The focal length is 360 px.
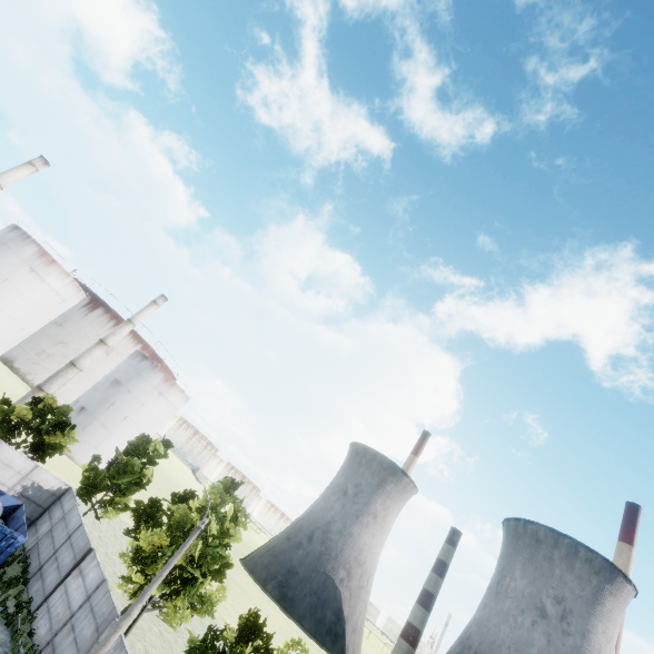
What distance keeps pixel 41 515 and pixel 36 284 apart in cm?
3411

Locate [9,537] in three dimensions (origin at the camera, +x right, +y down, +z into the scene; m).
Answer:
(-16.91, 11.19, 19.33)

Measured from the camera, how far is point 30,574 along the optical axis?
71.2 ft

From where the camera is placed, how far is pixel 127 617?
14898mm

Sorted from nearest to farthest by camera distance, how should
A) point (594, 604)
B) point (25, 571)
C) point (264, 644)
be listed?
point (264, 644), point (25, 571), point (594, 604)

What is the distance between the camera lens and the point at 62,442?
28073 mm

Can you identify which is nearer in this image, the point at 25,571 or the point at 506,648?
the point at 25,571

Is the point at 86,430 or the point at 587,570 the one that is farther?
the point at 587,570

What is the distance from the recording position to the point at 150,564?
61.7ft

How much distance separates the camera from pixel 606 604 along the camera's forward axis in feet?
218

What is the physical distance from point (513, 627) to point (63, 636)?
257ft

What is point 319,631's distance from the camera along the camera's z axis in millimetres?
79712

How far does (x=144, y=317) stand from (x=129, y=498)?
35.5 metres

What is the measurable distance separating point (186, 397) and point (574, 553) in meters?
79.8

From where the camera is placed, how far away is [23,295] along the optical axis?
4678cm

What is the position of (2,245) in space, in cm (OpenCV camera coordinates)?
(-4217, -1067, 4622)

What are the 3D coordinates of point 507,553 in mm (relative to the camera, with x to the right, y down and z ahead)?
(38818, 48589, 77649)

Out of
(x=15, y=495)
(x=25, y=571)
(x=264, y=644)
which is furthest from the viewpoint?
(x=15, y=495)

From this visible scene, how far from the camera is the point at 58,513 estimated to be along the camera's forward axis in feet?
82.9

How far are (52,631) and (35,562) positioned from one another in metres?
6.51

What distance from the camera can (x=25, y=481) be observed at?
82.6 feet

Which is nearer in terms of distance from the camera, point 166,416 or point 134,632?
point 134,632

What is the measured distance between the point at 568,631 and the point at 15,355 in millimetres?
121411
